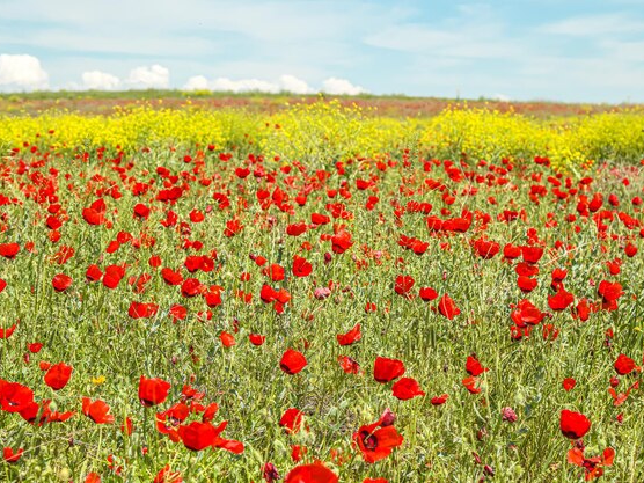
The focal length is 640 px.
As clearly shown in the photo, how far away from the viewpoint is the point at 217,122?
12743 millimetres

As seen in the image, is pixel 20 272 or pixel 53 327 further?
pixel 20 272

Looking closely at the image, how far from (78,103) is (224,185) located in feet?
87.7

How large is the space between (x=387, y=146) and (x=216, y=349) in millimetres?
9303

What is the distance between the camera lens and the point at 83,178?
713cm

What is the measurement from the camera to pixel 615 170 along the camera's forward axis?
8665mm

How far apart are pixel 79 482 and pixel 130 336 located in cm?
101

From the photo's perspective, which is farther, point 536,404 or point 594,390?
point 594,390

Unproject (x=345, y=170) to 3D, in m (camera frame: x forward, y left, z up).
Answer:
(7.74, -0.29, 0.85)

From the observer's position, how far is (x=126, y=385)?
2.31 m

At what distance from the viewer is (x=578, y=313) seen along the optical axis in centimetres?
272

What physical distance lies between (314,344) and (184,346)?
0.54 m

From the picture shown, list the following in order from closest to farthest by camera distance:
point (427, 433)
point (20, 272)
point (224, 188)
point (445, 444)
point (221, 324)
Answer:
1. point (427, 433)
2. point (445, 444)
3. point (221, 324)
4. point (20, 272)
5. point (224, 188)

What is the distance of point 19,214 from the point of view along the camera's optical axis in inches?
199

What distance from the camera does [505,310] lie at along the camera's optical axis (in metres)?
3.07

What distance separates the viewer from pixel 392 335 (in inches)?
124

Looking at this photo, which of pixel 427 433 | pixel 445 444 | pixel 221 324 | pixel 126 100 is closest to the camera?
pixel 427 433

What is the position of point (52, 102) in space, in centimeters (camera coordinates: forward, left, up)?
(3064, 1273, 657)

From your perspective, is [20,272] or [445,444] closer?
[445,444]

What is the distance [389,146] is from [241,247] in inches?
306

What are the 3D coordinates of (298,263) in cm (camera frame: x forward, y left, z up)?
(260, 10, -9)

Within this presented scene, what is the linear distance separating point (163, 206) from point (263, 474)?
11.9 feet

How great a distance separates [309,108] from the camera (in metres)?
11.5
